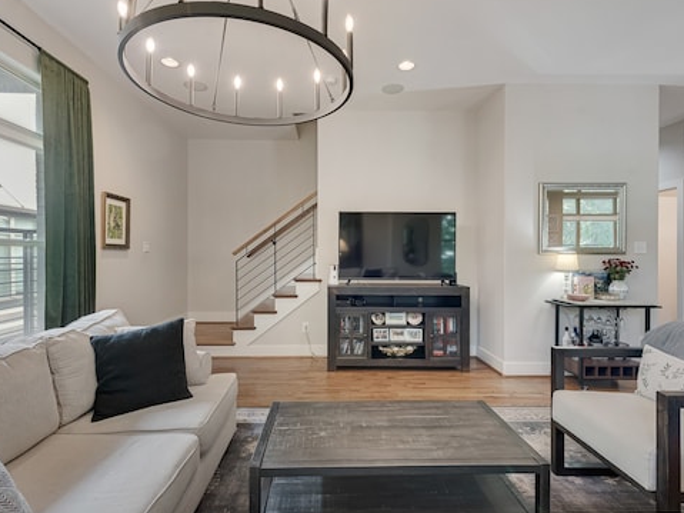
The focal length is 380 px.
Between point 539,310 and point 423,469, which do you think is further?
point 539,310

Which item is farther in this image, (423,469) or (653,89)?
(653,89)

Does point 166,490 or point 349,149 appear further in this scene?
point 349,149

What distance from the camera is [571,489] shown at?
6.47 feet

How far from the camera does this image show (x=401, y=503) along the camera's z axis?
1.74m

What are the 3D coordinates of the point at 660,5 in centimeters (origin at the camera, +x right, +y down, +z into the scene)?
(218, -172, 273)

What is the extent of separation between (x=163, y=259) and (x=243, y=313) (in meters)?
1.40

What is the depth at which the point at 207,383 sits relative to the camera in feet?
7.41

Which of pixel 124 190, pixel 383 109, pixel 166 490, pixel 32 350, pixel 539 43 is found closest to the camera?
pixel 166 490

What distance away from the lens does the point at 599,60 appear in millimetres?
3477

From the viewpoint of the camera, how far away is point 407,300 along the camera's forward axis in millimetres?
4230

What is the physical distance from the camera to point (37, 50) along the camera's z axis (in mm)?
2618

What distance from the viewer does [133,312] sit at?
391cm

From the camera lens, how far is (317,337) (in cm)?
451

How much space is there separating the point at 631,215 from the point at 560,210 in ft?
2.42

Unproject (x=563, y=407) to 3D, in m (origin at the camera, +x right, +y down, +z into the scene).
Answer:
(1.15, 0.79, 2.02)

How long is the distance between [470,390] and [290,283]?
255cm

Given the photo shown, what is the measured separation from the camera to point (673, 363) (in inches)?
75.6

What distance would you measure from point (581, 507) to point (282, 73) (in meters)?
3.71

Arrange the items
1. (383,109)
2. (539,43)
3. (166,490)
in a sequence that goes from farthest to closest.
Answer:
(383,109), (539,43), (166,490)

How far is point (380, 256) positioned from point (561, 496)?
8.94 feet

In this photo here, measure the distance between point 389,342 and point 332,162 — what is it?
2178mm

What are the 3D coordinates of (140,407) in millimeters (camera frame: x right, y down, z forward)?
(-1027, 771, 1857)
